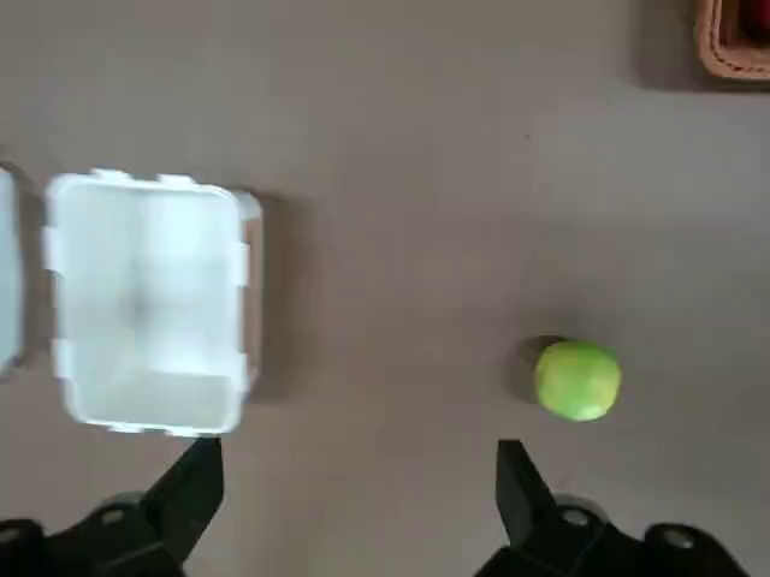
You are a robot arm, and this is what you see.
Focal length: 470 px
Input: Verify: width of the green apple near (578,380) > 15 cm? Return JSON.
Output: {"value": false}
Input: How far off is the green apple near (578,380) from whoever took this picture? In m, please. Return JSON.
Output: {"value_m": 0.453}
